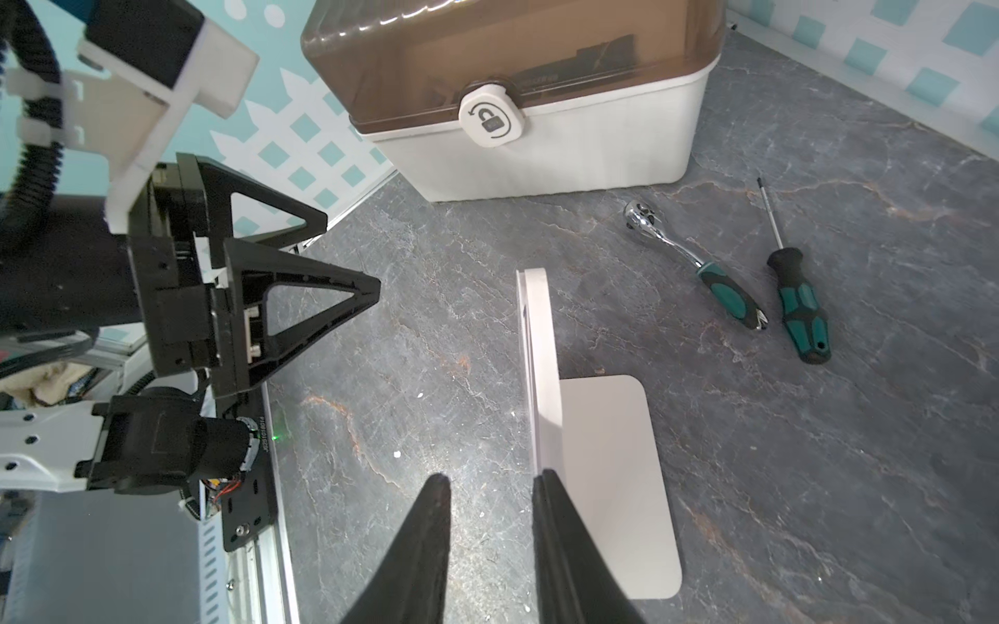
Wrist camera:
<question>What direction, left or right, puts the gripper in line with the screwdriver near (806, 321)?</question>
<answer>Right</answer>
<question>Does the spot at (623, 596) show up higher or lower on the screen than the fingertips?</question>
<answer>Lower</answer>
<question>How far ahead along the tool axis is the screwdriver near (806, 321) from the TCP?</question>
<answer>167 mm</answer>
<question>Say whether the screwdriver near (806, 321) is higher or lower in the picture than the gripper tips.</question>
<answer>Higher</answer>
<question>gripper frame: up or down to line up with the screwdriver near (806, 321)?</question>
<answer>Down</answer>
